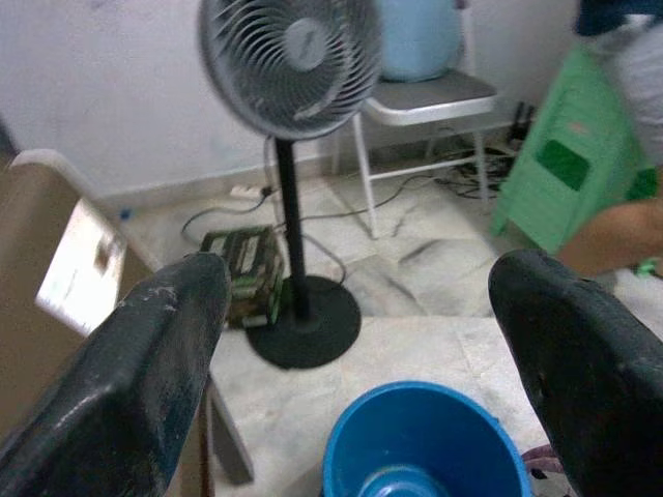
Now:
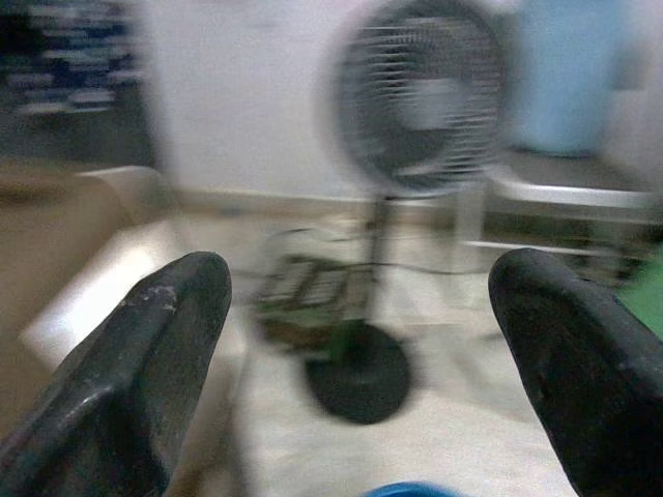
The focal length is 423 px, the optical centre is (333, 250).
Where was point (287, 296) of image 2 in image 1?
hidden
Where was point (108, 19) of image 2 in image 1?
out of view
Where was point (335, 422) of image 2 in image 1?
[295, 373]
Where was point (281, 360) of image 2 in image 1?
[227, 335]
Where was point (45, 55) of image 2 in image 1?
out of view
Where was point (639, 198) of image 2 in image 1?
[495, 101]
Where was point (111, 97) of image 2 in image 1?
out of view
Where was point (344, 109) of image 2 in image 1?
[225, 64]
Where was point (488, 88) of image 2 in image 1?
[352, 20]
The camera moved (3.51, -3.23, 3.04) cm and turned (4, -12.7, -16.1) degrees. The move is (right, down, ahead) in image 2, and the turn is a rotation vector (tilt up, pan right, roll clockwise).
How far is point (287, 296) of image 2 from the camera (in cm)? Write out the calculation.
Same point in image 1: hidden, so can't triangulate
Estimated depth ≈ 96.1 cm
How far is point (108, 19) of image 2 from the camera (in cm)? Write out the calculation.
Same point in image 1: out of view, so can't triangulate
Estimated depth ≈ 89.5 cm
